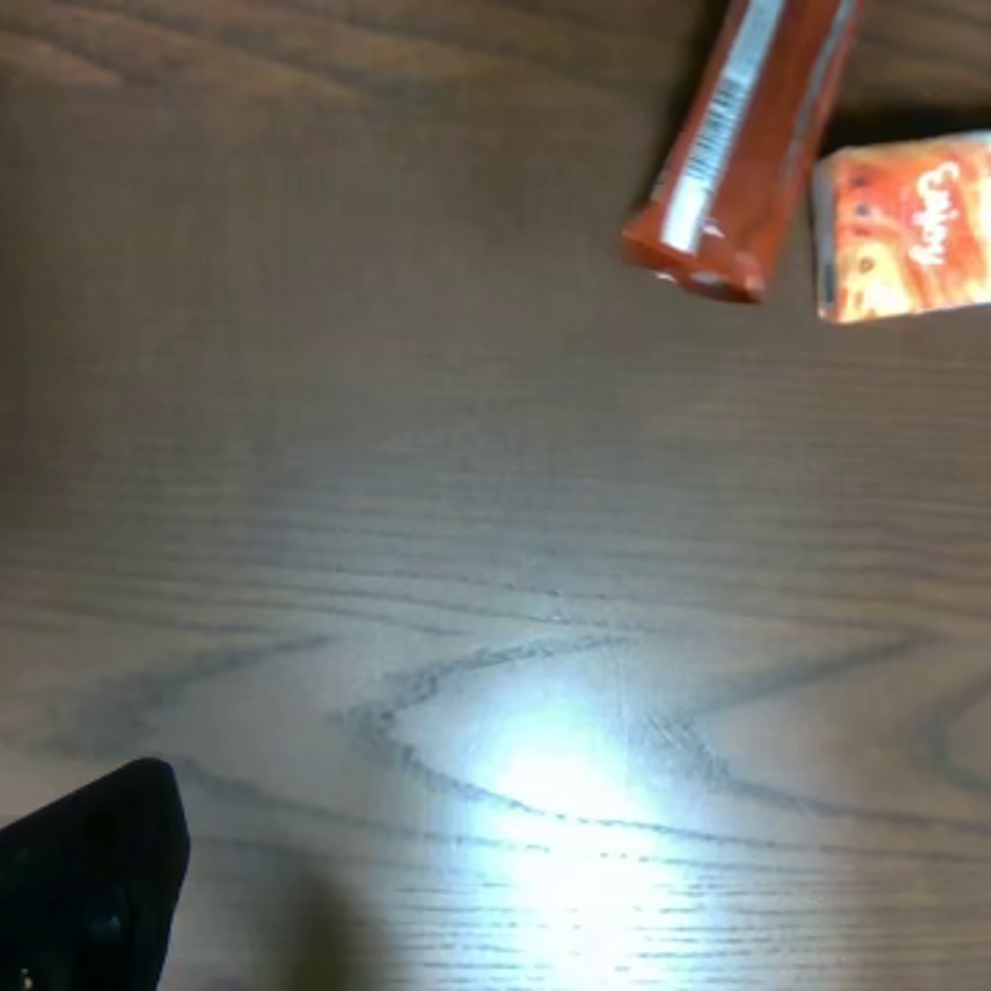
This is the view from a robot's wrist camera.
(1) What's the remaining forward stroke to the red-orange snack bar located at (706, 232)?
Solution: 8.7 inches.
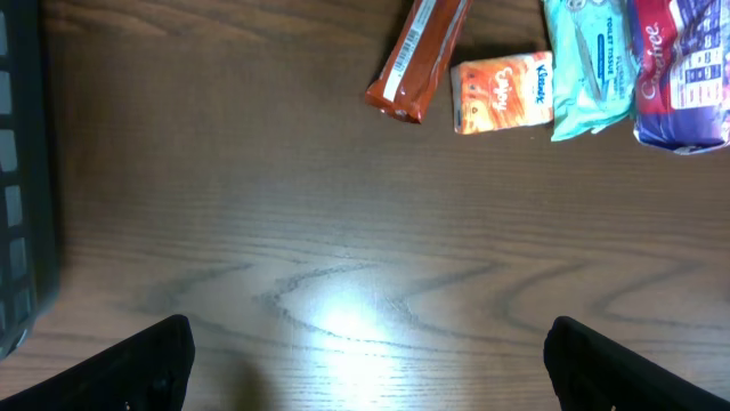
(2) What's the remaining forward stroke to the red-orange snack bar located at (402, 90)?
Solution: 8.8 inches.
